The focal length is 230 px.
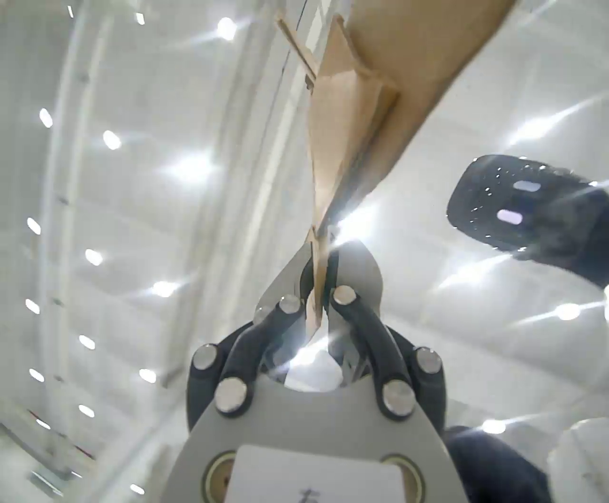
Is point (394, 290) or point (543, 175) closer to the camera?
point (543, 175)

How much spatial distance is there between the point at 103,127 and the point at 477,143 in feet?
17.60

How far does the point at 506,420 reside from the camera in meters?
3.12

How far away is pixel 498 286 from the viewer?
9.965 ft

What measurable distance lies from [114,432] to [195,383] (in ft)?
21.13

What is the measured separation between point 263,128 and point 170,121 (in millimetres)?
1409

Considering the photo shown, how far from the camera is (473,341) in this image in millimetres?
3211

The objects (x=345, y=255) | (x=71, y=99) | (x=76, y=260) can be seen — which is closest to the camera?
(x=345, y=255)

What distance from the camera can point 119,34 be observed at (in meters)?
2.94

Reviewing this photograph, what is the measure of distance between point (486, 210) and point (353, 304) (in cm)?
40.8

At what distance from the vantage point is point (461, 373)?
326.0cm

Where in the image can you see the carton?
(361,95)

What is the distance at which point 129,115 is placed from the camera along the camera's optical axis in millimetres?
3205

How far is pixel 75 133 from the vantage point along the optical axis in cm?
302.0

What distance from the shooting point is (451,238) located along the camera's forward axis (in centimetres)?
319.9

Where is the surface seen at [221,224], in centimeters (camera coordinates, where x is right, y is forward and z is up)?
(-149.4, 388.7, 26.1)

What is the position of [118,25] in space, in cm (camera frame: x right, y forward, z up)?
(-277.2, 291.4, 308.6)
